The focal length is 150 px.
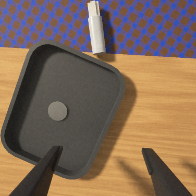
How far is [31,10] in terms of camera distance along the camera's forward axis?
18.4 centimetres

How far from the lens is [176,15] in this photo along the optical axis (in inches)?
6.94

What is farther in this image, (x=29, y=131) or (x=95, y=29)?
(x=29, y=131)

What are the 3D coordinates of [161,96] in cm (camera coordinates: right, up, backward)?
(7.5, 0.2, -18.3)

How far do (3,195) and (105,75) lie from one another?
0.711ft

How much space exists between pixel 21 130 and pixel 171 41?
210 millimetres

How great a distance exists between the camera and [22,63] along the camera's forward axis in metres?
0.189

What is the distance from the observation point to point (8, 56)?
0.189 metres

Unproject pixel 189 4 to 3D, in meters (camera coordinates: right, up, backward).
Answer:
(0.099, 0.101, -0.175)

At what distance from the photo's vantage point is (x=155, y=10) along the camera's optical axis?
0.177 metres

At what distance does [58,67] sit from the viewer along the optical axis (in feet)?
0.603

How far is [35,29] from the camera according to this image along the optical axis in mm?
185

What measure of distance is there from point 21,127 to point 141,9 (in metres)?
0.201

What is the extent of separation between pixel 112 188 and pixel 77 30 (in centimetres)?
20.3

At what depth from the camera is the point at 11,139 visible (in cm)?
19.4
